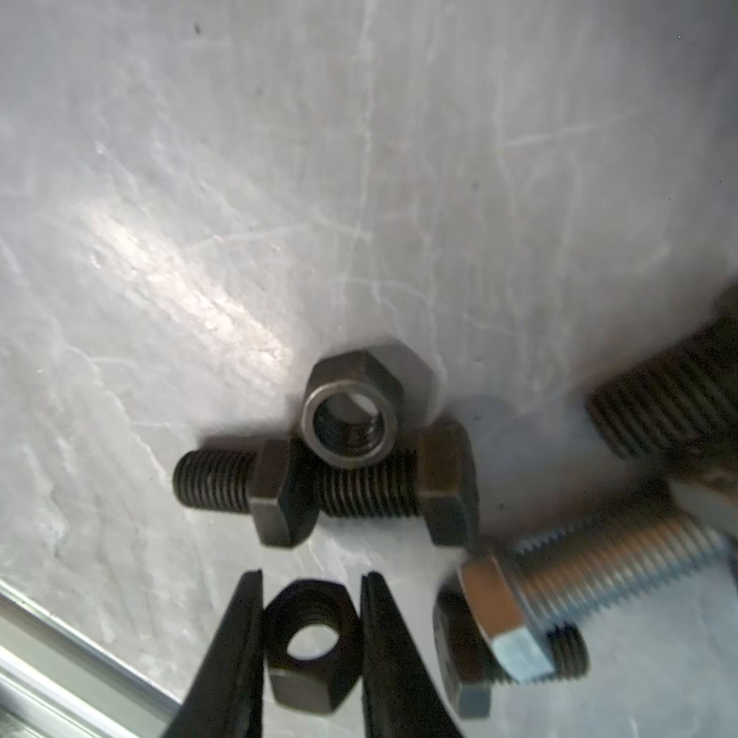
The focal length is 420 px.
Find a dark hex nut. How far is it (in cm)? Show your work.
Position in the image: (284, 508)
Edge pixels: (247, 497), (312, 490)
Apparent size = sqrt((312 - 247)^2 + (497 - 490)^2) = 65 px
Real size ≈ 1.4 cm
Distance = focal length * real size / apparent size = 420 * 1.4 / 65 = 9.0 cm
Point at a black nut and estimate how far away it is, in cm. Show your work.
Position in the image: (349, 439)
Edge pixels: (303, 400), (402, 419)
Apparent size = sqrt((402 - 303)^2 + (419 - 400)^2) = 101 px
Real size ≈ 2.0 cm
Distance = focal length * real size / apparent size = 420 * 2.0 / 101 = 8.3 cm
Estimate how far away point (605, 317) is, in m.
0.080
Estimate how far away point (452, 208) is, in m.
0.077
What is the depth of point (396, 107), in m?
0.073
